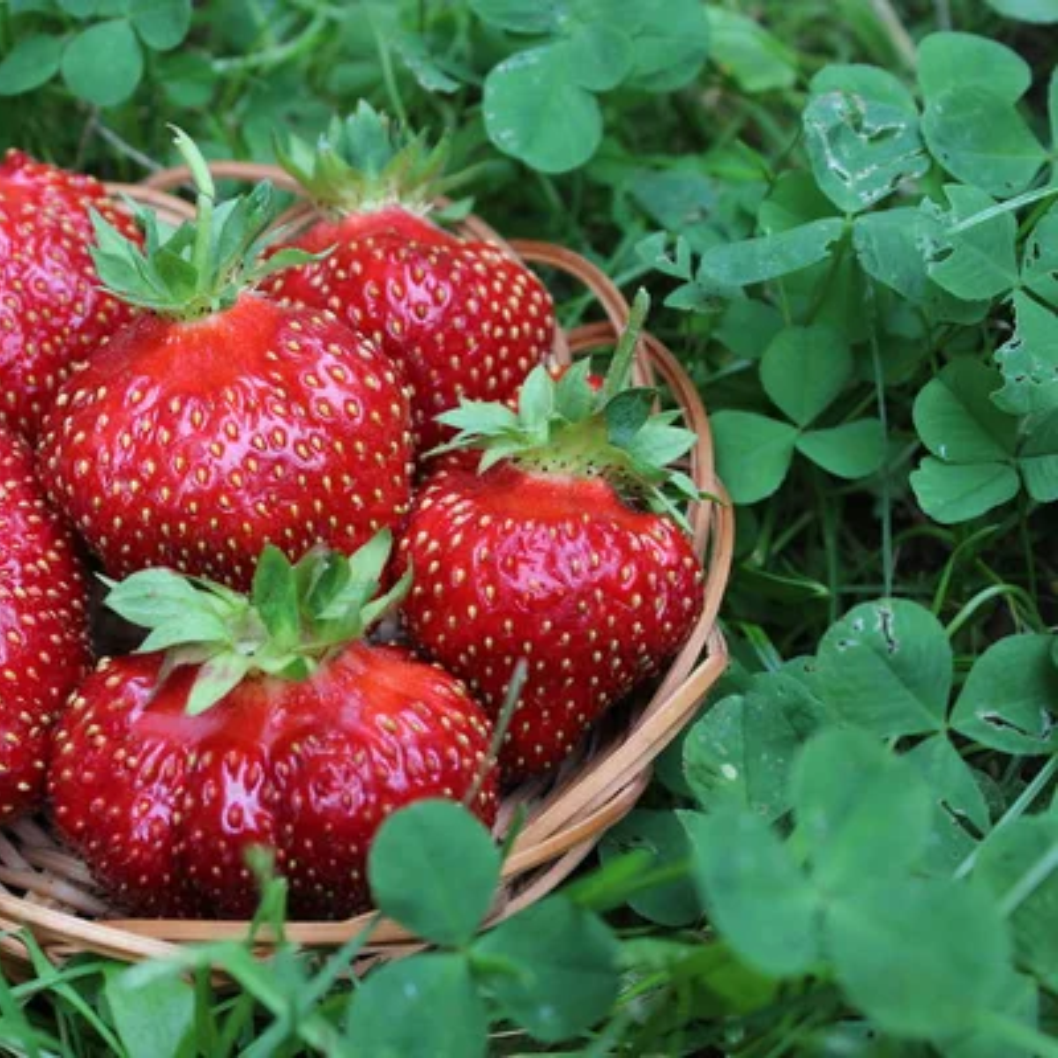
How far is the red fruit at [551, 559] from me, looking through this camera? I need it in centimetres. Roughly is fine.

35 cm

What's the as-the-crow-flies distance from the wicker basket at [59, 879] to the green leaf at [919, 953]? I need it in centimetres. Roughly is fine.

14 cm

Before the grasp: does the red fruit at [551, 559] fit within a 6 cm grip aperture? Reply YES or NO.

YES

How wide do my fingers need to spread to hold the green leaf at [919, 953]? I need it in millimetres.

20 mm

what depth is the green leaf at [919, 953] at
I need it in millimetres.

274 mm

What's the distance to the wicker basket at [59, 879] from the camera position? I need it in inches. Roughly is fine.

15 in

